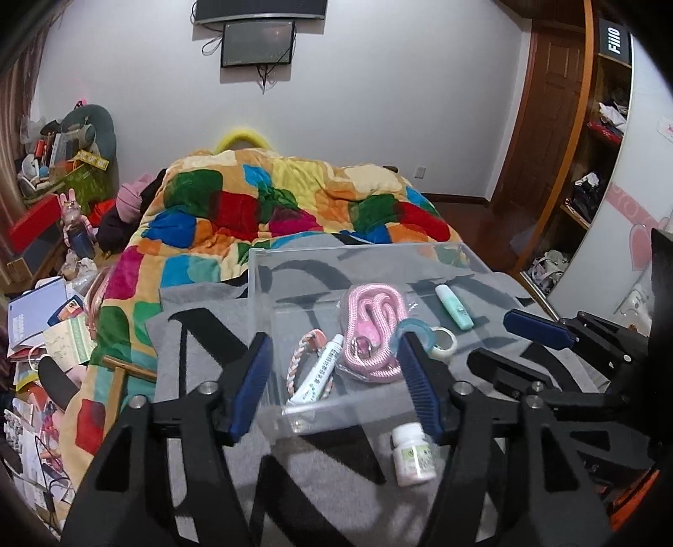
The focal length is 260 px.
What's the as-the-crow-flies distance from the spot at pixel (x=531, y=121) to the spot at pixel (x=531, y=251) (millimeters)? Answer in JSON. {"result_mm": 1260}
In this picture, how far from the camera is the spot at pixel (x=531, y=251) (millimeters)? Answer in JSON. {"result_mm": 1177}
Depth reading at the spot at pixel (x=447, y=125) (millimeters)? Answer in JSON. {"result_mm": 1621}
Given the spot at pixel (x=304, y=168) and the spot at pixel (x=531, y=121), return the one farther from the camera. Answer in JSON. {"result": "spot at pixel (x=531, y=121)"}
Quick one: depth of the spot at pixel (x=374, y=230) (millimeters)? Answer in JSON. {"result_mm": 695}
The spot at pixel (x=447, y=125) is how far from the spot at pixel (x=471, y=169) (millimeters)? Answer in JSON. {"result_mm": 537}
